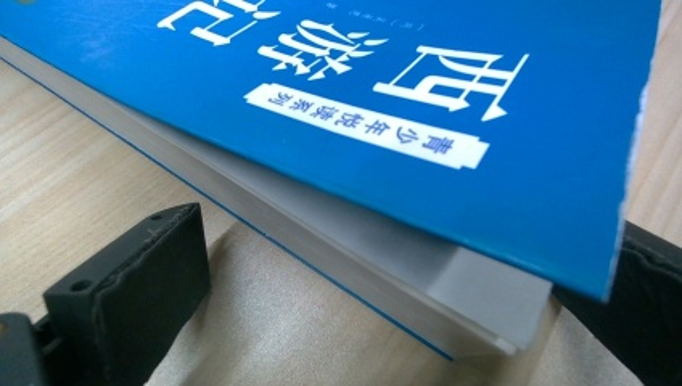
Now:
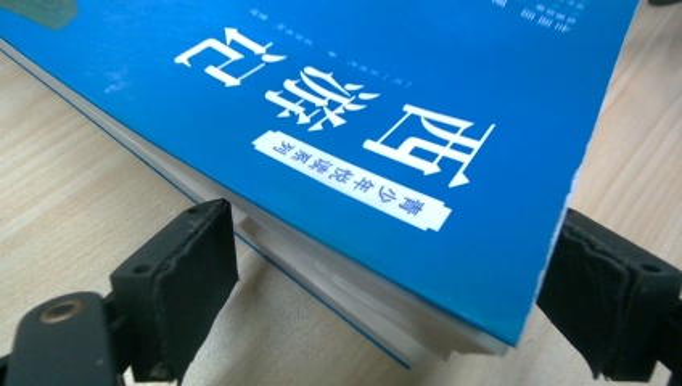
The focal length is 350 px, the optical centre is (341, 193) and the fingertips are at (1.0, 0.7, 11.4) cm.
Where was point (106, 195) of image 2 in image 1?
[91, 184]
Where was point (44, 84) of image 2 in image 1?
[26, 76]
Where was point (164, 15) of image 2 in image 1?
out of view
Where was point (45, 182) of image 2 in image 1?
[25, 175]
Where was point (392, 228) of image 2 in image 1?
[416, 170]
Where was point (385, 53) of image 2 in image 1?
out of view
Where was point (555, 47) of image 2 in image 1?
out of view
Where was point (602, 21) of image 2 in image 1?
out of view
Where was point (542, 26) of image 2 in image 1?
out of view
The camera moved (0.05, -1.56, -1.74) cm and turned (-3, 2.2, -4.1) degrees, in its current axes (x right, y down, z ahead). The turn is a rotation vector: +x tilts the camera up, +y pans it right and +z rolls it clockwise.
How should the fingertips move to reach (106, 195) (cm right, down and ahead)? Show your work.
In image 1: (91, 184)
Lens distortion: small
With the camera's turn undone = (91, 184) rotated by (3, -2.2, 4.1) degrees = (71, 146)
Shift in y = 146 - 195 = -49 px
Pixels from centre = 146 - 193 = -47 px
Depth = (focal length · move down - pixels from centre · move ahead) / shift = (350 · (-1.56) - (-47) · (-1.74)) / (-49) = (-546 - 81.78) / (-49) = -627.78 / (-49) = 12.8 cm
Right of the camera = (x - centre x) · depth / focal length = (106 - 341) · 12.8 / 350 = -8.6 cm
Down from the camera = (y - centre y) · depth / focal length = (195 - 193) · 12.8 / 350 = 0.1 cm
From the fingertips = (right, down, depth) - fingertips = (-8.6, 0.1, 12.8) - (1.0, 0.7, 11.4) = (-9.6, -0.6, 1.4) cm
Between the fingers? no
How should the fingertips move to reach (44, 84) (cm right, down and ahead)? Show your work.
In image 1: (26, 76)
Lens distortion: small
With the camera's turn undone = (26, 76) rotated by (3, -2.2, 4.1) degrees = (4, 26)
Shift in y = 26 - 84 = -58 px
Pixels from centre = 26 - 193 = -167 px
Depth = (focal length · move down - pixels from centre · move ahead) / shift = (350 · (-1.56) - (-167) · (-1.74)) / (-58) = (-546 - 290.58) / (-58) = -836.58 / (-58) = 14.4 cm
Right of the camera ≈ -12.4 cm
Down from the camera ≈ -4.5 cm
From the fingertips = (right, down, depth) - fingertips = (-12.4, -4.5, 14.4) - (1.0, 0.7, 11.4) = (-13.4, -5.2, 3.0) cm
Between the fingers? no
